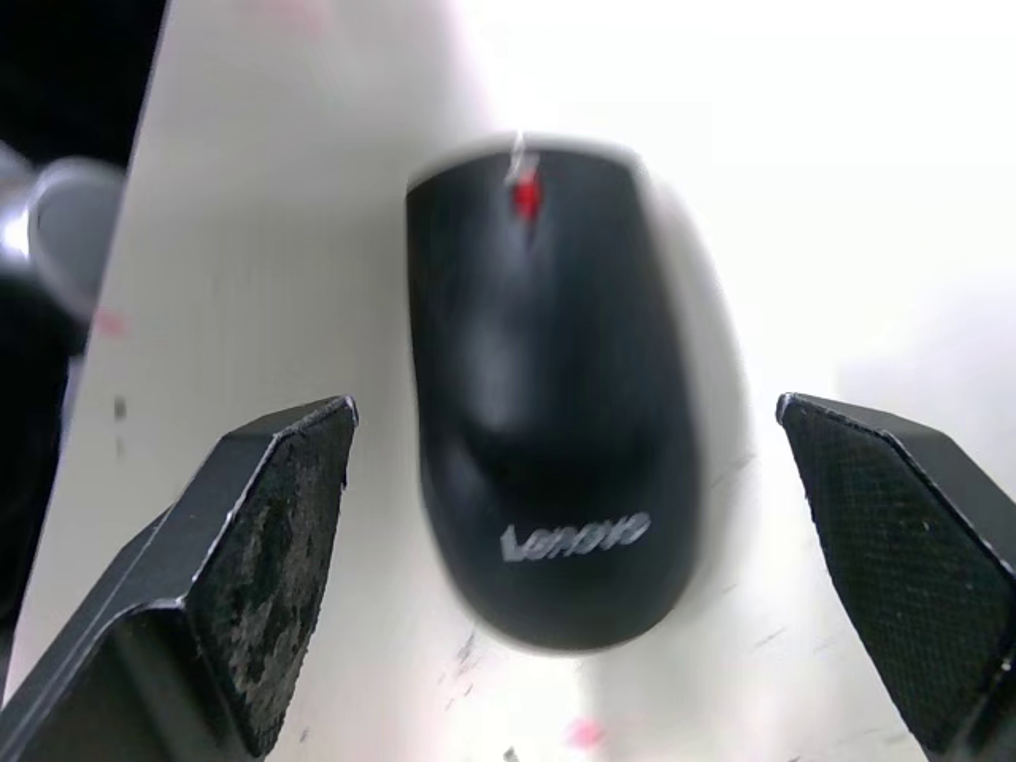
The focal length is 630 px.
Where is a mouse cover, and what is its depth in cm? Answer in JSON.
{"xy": [548, 399], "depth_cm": 12.0}
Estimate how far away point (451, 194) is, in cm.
14.3
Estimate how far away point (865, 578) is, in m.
0.079
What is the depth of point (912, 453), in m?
0.070
